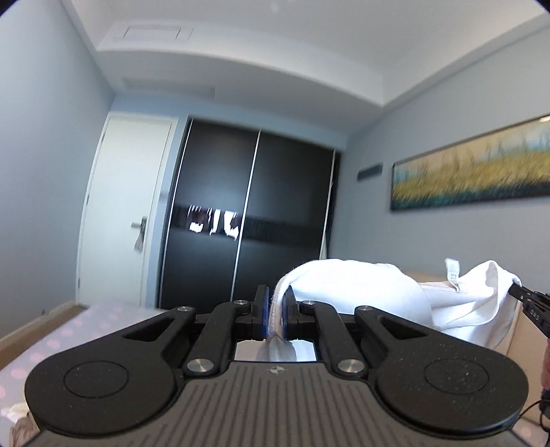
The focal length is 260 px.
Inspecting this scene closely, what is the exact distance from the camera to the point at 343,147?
9.890ft

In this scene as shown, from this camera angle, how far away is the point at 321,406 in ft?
0.156

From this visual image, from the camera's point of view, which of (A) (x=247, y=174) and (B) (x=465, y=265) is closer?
(B) (x=465, y=265)

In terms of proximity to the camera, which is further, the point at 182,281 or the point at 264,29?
the point at 182,281

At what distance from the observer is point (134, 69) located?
180.6cm

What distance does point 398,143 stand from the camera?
1.996 meters

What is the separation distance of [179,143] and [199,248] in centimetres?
114.9

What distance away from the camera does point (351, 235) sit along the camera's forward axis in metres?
2.608

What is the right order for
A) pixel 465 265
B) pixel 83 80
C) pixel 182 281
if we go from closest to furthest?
pixel 465 265, pixel 83 80, pixel 182 281

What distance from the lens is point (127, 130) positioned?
91.71 inches

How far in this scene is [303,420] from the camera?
4.4 cm

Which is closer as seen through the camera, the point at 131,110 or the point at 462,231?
the point at 462,231

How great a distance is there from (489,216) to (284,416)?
156.0 centimetres

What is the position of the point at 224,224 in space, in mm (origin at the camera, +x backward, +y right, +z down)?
(-2696, -563, -61)

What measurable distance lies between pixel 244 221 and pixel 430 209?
6.080 ft

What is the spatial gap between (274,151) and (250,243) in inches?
42.15

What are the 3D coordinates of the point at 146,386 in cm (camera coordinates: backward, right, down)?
(-4.9, -3.2, 3.9)

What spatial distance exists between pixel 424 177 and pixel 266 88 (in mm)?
1611

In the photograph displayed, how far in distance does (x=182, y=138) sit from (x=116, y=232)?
122.7 centimetres

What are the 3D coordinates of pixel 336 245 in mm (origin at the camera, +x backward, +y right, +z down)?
(-2892, 683, 179)

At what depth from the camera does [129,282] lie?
2.370 meters

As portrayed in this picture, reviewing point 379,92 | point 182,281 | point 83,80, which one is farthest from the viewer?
point 182,281

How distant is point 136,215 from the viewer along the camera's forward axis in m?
2.395
